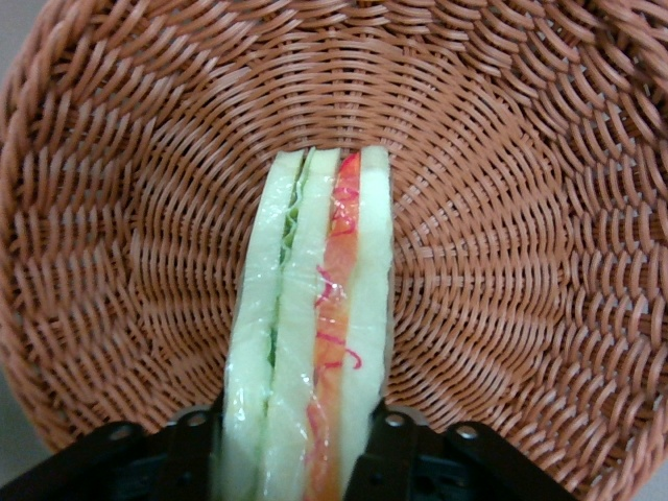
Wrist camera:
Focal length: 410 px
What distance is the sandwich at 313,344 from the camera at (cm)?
12.3 centimetres
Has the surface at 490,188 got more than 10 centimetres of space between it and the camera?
yes
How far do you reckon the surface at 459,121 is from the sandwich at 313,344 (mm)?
121 millimetres
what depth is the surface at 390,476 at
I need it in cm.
8.6 centimetres
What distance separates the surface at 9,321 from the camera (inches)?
6.6 inches
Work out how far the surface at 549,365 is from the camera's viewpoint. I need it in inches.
7.9 inches
